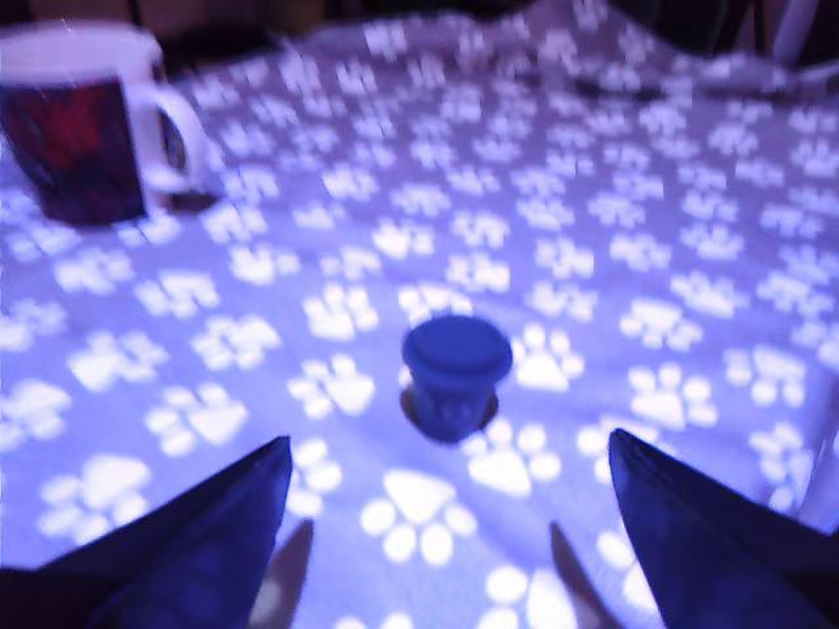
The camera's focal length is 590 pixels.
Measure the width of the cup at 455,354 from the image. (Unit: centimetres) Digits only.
3
